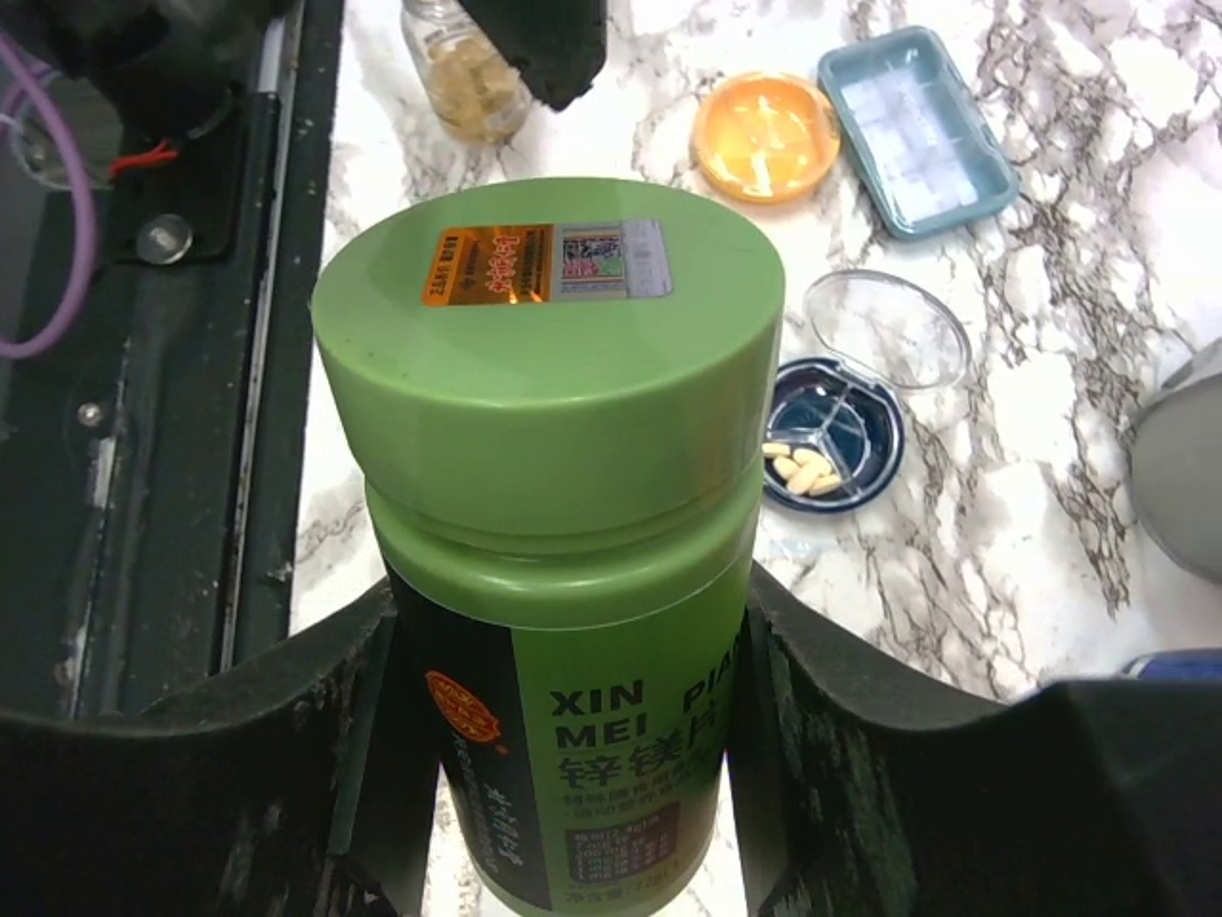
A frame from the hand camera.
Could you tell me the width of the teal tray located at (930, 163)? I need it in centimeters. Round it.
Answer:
Probably around 7 cm.
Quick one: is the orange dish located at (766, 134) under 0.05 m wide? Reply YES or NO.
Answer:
NO
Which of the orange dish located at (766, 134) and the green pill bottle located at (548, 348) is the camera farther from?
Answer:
The orange dish sits farther back.
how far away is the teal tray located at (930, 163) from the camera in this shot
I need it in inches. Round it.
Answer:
15 in or so.
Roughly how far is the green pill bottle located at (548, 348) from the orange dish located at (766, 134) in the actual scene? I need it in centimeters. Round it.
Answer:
It comes to 37 cm.
